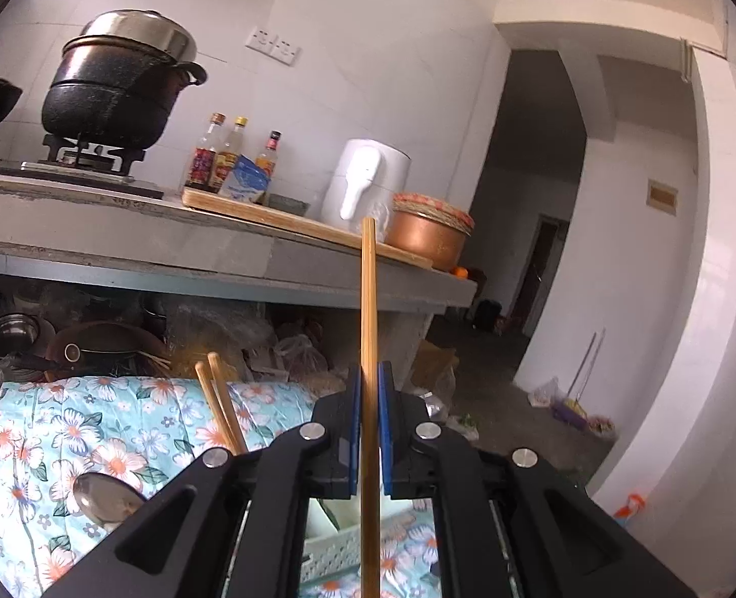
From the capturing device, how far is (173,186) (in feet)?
2.34

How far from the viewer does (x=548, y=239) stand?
4.40 m

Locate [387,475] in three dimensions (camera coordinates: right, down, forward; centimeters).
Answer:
(0.5, 4.4, 6.9)

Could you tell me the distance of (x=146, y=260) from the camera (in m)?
0.29

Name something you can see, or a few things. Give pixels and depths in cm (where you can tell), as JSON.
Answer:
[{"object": "grey desk", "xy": [206, 247], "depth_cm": 33.7}, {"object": "black pot", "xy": [115, 89]}, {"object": "white kettle", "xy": [363, 186], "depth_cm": 82.4}, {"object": "spoon", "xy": [107, 495]}, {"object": "floral cloth", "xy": [79, 429]}, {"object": "single chopstick", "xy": [369, 328], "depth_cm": 12.8}]

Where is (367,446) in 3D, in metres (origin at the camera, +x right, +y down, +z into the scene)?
(0.000, 0.050, 0.098)

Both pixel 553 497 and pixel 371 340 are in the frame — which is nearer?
pixel 553 497

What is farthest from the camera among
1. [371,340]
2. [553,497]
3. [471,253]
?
[471,253]

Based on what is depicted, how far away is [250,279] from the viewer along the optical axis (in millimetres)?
394

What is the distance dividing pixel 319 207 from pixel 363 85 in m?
0.52

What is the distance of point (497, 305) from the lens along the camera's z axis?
14.934 ft

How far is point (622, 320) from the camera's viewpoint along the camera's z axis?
6.359 feet

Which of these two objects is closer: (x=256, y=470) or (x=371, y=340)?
(x=256, y=470)

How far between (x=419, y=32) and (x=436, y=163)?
2.229ft

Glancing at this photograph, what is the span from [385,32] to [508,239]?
4.30 m

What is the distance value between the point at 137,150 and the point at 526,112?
12.891ft

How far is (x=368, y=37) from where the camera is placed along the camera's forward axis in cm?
89.5

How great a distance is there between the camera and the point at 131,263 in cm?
27.8
